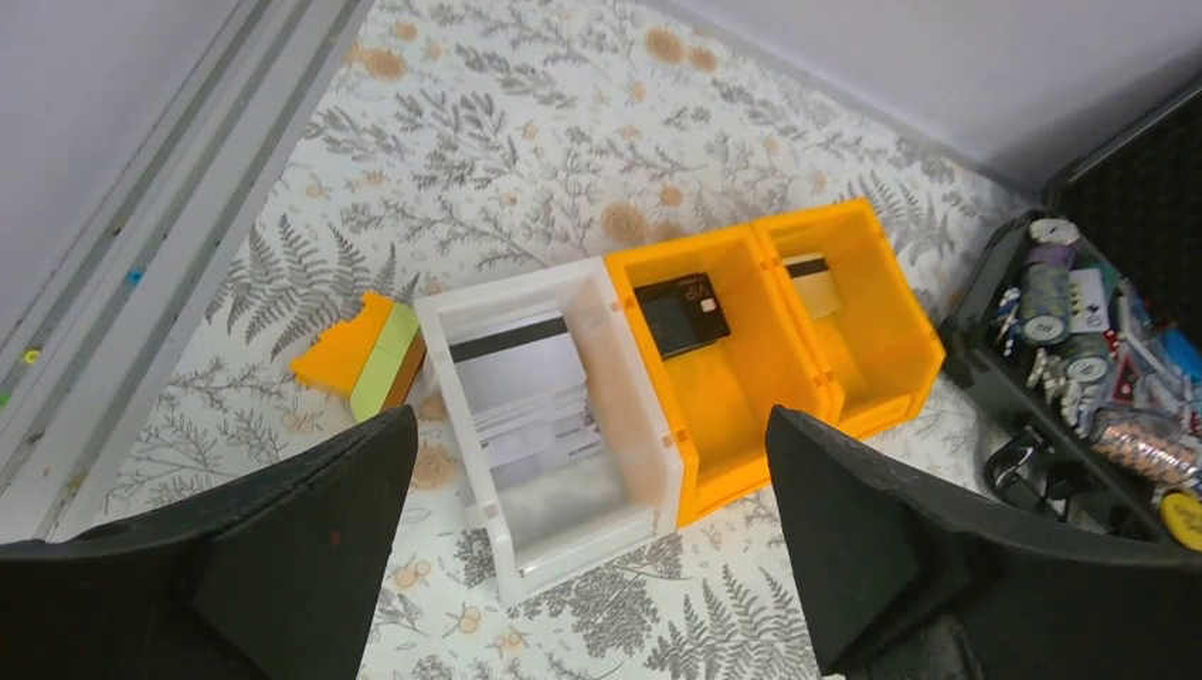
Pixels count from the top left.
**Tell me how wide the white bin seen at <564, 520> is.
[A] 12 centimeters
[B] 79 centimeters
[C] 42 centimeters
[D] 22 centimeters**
[A]

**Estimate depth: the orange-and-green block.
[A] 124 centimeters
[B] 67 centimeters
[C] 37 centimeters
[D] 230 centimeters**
[C]

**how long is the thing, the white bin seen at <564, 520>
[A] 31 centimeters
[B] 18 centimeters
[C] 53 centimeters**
[B]

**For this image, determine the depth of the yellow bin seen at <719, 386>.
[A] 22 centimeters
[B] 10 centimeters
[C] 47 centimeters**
[C]

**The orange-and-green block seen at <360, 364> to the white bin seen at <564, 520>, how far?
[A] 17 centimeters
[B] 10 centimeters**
[A]

